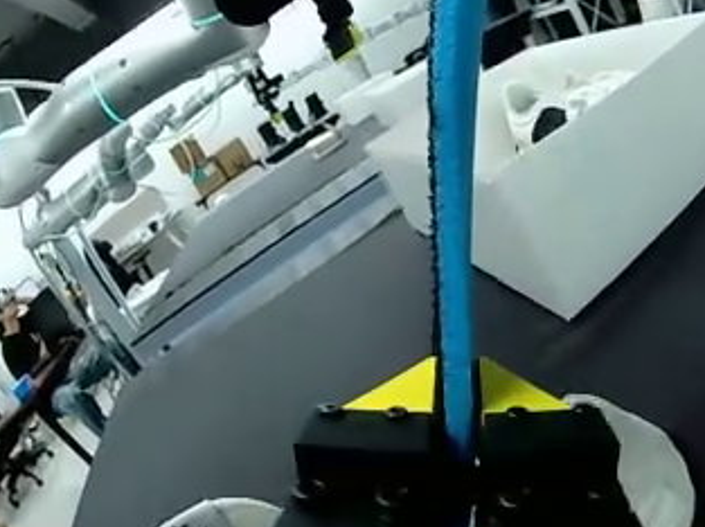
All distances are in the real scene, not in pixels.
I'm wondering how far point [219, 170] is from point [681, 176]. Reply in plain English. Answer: 430.0 centimetres or so.
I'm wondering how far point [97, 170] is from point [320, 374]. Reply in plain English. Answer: 147.9 centimetres or so.
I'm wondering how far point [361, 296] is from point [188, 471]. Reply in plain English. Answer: 31.9 centimetres or so.
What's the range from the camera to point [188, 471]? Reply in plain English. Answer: The depth is 49.9 centimetres.
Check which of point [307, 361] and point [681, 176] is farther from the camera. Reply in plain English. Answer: Point [307, 361], I'd say.
